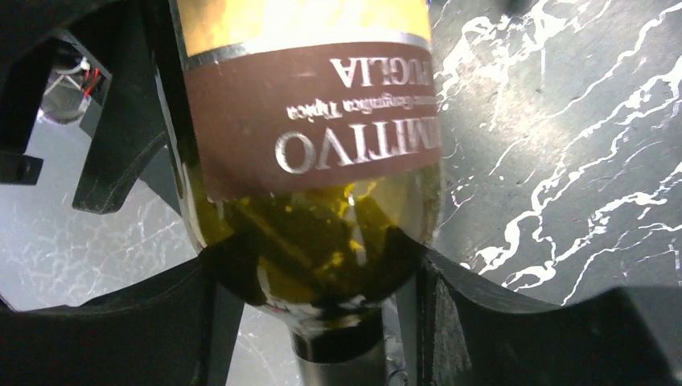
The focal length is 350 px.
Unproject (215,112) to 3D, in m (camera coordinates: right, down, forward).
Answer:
(-0.031, -0.020, 0.085)

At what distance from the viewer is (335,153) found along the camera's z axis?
0.083m

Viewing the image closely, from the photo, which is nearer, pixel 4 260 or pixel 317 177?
pixel 317 177

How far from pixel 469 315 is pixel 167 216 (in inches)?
15.79

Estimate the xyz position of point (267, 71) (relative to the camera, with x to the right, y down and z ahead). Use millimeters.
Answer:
(-17, -29, 81)

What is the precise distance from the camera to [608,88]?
0.895 ft

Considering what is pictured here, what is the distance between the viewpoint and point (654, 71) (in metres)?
0.264

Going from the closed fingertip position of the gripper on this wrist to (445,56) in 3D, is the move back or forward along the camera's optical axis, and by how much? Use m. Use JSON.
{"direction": "forward", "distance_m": 0.144}

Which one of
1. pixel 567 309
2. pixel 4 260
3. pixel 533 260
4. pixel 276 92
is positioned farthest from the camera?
pixel 4 260

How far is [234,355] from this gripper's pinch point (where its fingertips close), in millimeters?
352

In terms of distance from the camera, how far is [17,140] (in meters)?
0.107

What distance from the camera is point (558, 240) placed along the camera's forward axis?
12.15 inches

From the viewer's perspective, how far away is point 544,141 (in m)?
0.292

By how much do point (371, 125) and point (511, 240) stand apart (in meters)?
0.283

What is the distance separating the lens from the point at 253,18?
7.9 centimetres

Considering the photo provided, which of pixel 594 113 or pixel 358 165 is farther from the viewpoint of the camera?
pixel 594 113

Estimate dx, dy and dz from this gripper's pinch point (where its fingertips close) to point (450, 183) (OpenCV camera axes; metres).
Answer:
(0.107, -0.029, 0.169)

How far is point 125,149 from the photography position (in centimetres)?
12.3

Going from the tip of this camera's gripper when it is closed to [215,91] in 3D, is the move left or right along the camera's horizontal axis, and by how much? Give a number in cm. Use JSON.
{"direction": "left", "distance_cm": 2.3}

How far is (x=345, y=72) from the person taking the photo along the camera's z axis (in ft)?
0.267

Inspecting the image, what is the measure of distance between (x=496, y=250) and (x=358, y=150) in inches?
11.18

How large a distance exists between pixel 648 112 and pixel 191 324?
34.8cm

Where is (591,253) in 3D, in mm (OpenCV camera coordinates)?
(221, 50, 305)

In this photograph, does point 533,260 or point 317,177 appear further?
point 533,260

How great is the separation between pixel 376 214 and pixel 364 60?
37 mm

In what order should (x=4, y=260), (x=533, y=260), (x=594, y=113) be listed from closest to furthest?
(x=594, y=113) < (x=533, y=260) < (x=4, y=260)

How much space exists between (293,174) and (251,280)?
0.029 metres
